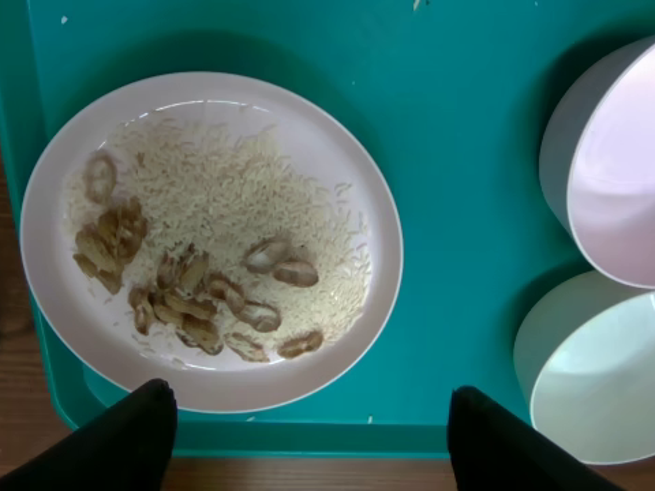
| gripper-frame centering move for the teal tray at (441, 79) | 6.1 cm to the right, then 5.1 cm up |
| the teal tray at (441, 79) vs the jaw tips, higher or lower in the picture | higher |
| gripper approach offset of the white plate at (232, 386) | 12.8 cm |
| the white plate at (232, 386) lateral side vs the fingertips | left |
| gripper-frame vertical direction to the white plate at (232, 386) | down |
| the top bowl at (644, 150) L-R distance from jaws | 17.1 cm to the right |
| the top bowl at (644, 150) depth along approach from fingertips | 15.4 cm |
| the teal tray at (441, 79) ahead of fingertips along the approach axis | 15.3 cm |
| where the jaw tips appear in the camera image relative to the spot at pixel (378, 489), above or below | above |
